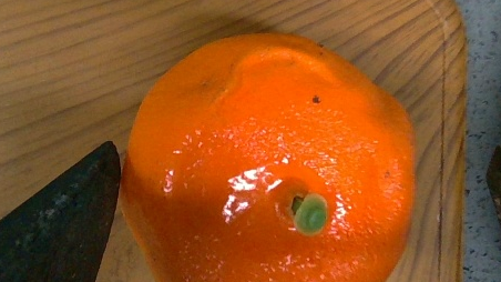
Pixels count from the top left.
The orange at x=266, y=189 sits 8.8 cm from the camera.
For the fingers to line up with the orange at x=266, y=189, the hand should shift 0.9 cm to the left.
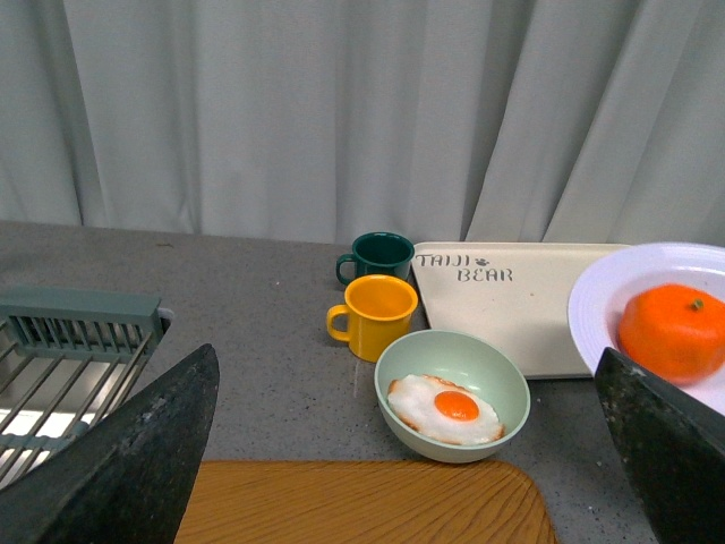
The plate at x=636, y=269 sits 39.7 cm from the camera.
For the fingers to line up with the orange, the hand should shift 21.9 cm to the right.
